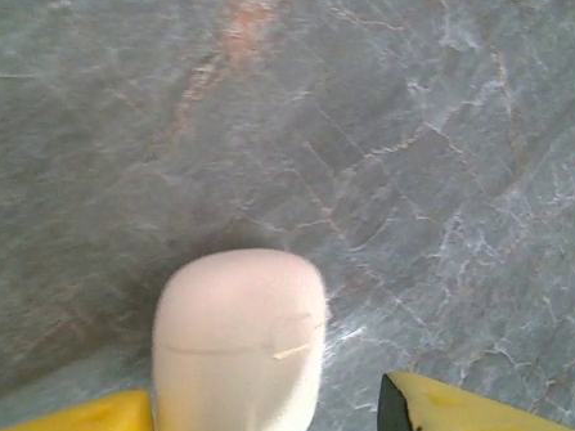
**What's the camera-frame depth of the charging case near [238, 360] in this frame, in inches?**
3.7 in.

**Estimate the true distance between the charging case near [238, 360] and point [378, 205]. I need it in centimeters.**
6.5 cm.

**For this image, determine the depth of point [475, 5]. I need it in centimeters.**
14.9 cm.

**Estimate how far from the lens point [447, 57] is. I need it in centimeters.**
14.6 cm.

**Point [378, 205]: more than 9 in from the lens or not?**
No.

